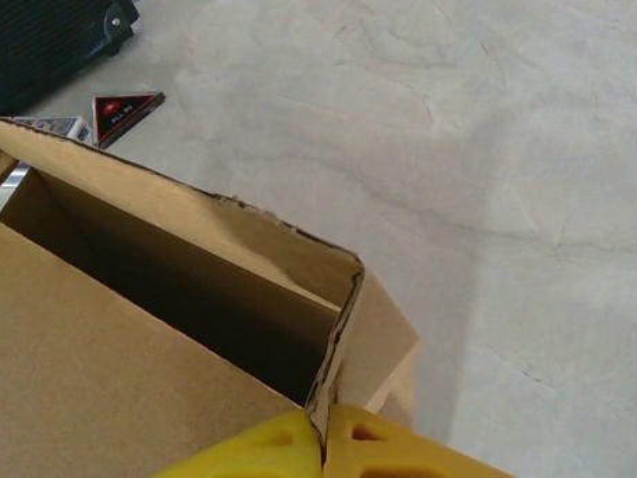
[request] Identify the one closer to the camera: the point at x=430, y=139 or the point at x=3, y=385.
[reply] Out of the point at x=430, y=139 and the point at x=3, y=385, closest to the camera is the point at x=3, y=385.
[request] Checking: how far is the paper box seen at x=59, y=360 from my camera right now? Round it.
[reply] The depth of the paper box seen at x=59, y=360 is 0.13m.
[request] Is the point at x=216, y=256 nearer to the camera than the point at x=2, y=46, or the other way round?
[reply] Between the point at x=2, y=46 and the point at x=216, y=256, the one more in the foreground is the point at x=216, y=256.
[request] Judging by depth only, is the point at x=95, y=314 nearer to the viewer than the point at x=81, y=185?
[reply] yes
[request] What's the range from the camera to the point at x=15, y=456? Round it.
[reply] The point at x=15, y=456 is at a depth of 0.12m.
